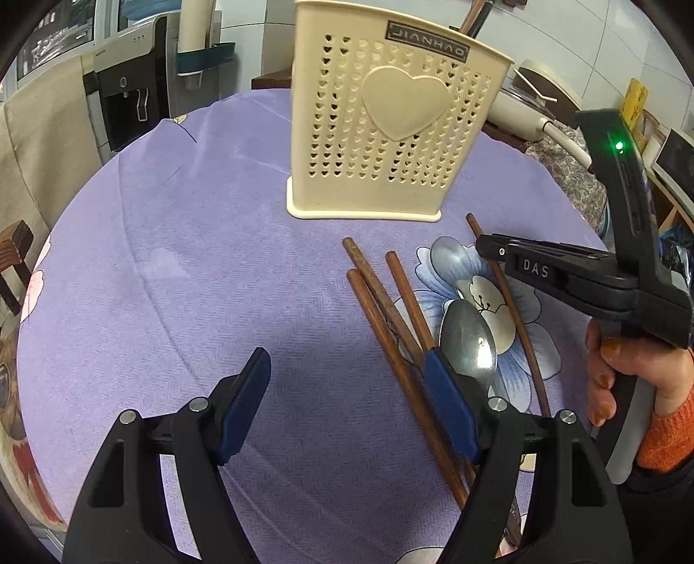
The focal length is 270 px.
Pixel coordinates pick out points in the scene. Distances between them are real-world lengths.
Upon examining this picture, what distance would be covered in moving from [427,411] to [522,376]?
76mm

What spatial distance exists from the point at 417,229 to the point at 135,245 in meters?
0.23

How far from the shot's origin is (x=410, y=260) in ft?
0.62

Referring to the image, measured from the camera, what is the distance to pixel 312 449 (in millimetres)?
106

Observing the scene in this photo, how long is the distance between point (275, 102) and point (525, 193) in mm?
411

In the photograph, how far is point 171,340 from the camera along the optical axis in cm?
12.4

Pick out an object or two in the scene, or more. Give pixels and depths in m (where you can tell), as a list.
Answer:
- water dispenser (126,100)
- cream perforated utensil holder (385,126): 0.146 m

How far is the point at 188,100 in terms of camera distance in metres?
0.54

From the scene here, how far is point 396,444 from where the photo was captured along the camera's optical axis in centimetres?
11.1

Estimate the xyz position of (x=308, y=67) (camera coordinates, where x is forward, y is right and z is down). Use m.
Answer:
(0.110, -0.021, -0.116)

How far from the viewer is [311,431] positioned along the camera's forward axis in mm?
111

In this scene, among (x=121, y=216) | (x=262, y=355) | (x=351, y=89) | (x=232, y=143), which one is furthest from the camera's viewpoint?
(x=232, y=143)

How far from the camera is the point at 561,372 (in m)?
0.14

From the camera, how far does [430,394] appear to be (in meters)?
0.13

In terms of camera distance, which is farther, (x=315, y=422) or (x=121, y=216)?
(x=121, y=216)

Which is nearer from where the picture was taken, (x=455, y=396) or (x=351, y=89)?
(x=455, y=396)

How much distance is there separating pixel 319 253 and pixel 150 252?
128 mm

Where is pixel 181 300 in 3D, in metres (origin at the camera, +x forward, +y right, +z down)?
(0.140, -0.101, 0.012)
